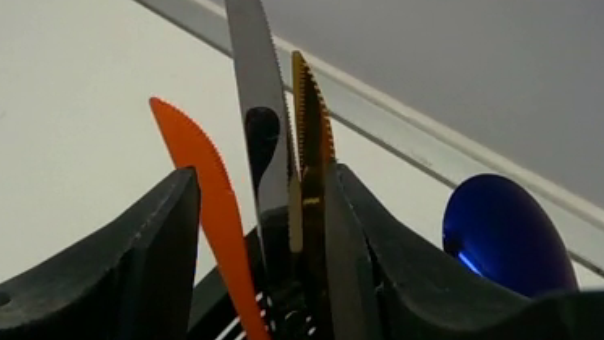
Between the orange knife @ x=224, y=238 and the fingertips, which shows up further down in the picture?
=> The orange knife @ x=224, y=238
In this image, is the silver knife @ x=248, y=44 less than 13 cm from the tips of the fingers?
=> Yes
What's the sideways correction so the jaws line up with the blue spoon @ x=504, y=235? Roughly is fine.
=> 6 cm right
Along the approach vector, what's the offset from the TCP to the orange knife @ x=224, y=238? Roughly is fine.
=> 1 cm
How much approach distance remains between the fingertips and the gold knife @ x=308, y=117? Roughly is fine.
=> 4 cm
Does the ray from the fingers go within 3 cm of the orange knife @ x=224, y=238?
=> No
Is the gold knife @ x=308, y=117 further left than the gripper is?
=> No
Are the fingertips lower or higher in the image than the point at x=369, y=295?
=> Higher
